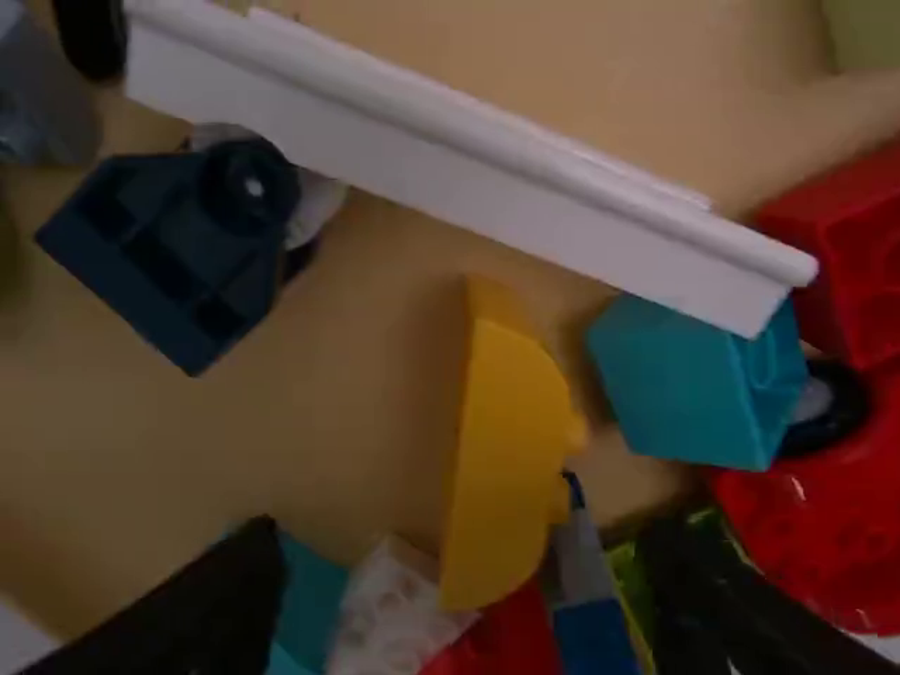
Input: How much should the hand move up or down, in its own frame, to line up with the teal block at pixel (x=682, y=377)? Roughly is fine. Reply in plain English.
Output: In the gripper's own frame, the vertical correction needed to align with the teal block at pixel (x=682, y=377) is 2 centimeters up.
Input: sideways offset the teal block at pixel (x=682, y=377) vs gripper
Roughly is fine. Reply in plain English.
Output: Just about 4 centimeters to the right.
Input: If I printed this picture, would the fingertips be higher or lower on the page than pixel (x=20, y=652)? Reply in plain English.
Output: In the picture, the fingertips appear higher than pixel (x=20, y=652).
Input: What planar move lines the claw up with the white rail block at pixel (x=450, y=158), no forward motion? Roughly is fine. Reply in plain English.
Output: I'd say 0 centimeters to the left and 6 centimeters up.
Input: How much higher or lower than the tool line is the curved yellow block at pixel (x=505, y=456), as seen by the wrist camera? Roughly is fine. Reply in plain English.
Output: Looks like 1 centimeter up.
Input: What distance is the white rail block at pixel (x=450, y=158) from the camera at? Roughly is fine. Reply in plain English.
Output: Roughly 8 centimeters.
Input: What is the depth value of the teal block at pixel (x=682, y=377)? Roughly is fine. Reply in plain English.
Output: Roughly 10 centimeters.
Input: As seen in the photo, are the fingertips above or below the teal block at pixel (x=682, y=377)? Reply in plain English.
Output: In the photo, the fingertips are below the teal block at pixel (x=682, y=377).
